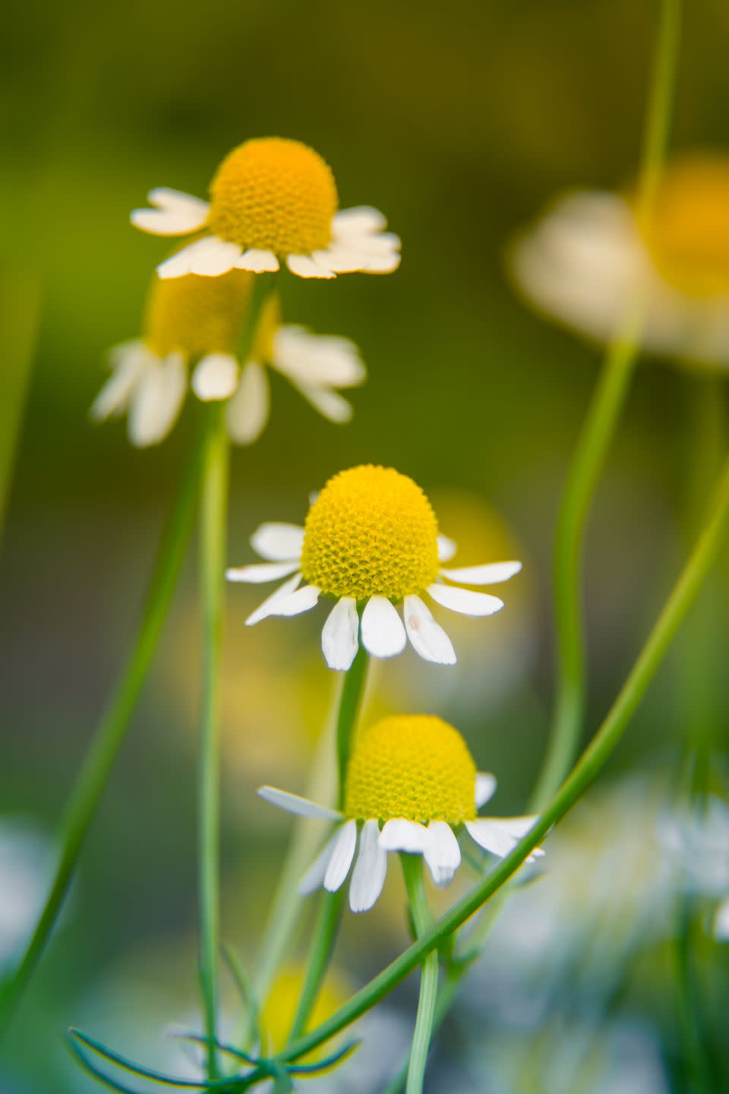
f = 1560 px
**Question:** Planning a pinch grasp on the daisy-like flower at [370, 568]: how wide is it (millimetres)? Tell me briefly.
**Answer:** The daisy-like flower at [370, 568] is approximately 16 millimetres in width.

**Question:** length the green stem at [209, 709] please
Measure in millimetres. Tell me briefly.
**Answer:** Measured along its longest side, the green stem at [209, 709] is about 43 millimetres.

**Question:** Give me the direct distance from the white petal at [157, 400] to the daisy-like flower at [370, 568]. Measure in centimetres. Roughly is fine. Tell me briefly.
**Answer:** Going straight from the white petal at [157, 400] to the daisy-like flower at [370, 568] covers 3 centimetres.

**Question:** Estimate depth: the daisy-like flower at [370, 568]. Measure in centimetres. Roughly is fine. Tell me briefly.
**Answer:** The daisy-like flower at [370, 568] lies at roughly 10 centimetres from the camera.

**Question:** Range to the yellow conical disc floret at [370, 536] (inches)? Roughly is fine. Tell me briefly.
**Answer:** The yellow conical disc floret at [370, 536] appears at a camera distance of 4 inches.

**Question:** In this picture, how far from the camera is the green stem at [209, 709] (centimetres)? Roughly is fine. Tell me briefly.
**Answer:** The green stem at [209, 709] has a depth from the camera of 10 centimetres.

